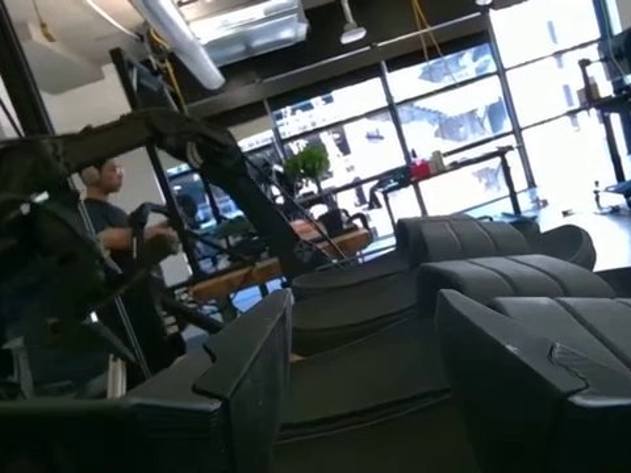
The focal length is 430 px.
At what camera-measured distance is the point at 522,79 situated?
3828 millimetres

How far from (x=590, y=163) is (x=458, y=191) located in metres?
1.201

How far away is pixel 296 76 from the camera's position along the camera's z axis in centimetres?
410.5

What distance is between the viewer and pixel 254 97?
4.161m

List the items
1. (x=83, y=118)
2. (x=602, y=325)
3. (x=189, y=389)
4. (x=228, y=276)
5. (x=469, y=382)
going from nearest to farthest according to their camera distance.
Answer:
(x=189, y=389) → (x=469, y=382) → (x=602, y=325) → (x=228, y=276) → (x=83, y=118)

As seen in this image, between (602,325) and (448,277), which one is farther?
(448,277)

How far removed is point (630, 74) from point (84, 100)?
4408mm

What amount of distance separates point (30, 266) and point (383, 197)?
3787 millimetres

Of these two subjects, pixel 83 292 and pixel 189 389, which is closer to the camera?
pixel 189 389

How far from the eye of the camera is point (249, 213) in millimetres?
711

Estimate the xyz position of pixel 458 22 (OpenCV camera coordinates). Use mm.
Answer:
(1335, -1997, 3900)

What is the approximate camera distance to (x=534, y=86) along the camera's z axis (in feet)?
12.506

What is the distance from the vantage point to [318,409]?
0.625 ft

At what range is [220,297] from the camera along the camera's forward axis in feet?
5.910

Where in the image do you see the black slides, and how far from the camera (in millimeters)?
[533, 284], 184 millimeters

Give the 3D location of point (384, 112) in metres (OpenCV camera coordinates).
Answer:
(0.667, -1.196, 4.077)

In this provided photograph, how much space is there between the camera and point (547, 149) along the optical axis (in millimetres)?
3828

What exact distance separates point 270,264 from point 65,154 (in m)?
1.278
